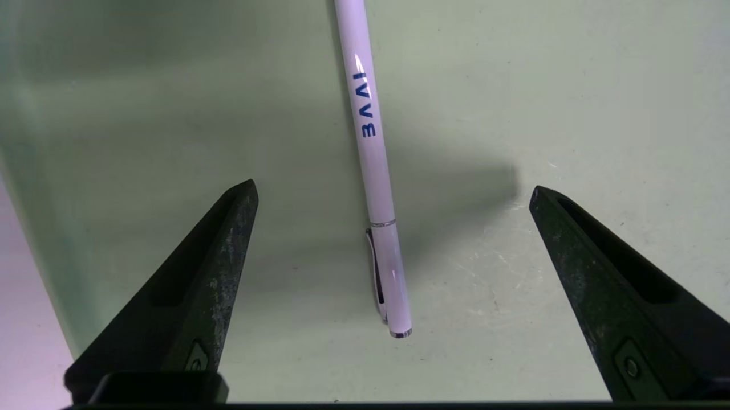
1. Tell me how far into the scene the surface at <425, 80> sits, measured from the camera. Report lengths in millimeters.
The surface at <425, 80> sits about 124 mm away.
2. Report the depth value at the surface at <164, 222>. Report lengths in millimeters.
I'd say 131 mm.
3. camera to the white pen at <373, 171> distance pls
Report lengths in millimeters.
The depth is 124 mm.
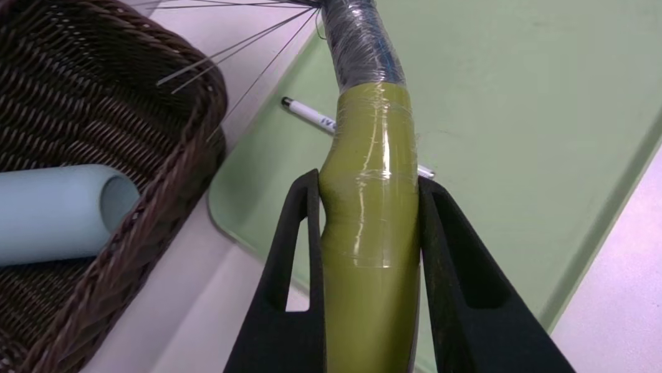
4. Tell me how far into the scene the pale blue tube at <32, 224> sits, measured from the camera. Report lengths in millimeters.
The pale blue tube at <32, 224> sits about 272 mm away.
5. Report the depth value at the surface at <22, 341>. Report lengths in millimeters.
I'd say 323 mm.
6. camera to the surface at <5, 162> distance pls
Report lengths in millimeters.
The depth is 330 mm.
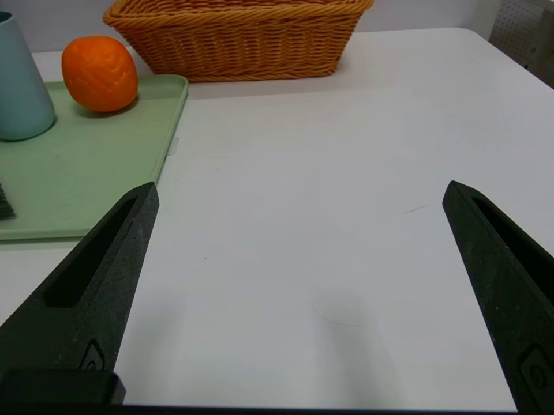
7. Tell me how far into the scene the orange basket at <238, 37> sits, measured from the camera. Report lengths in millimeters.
The orange basket at <238, 37> sits about 405 mm away.
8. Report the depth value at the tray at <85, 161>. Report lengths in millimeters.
I'd say 333 mm.
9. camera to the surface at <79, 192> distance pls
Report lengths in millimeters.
The depth is 299 mm.
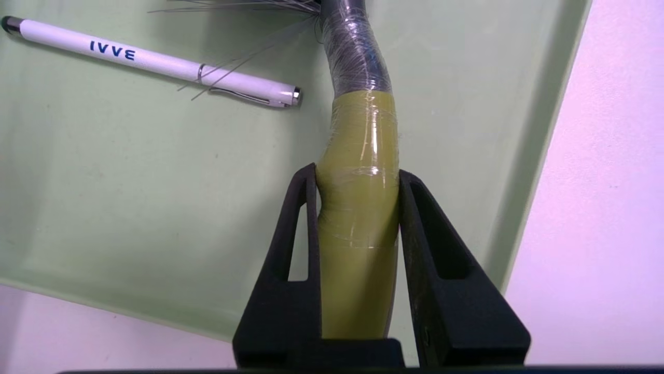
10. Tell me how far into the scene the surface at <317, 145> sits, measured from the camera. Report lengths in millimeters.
The surface at <317, 145> sits about 162 mm away.
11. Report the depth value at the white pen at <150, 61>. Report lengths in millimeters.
I'd say 151 mm.
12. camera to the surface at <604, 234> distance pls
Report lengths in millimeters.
The depth is 168 mm.
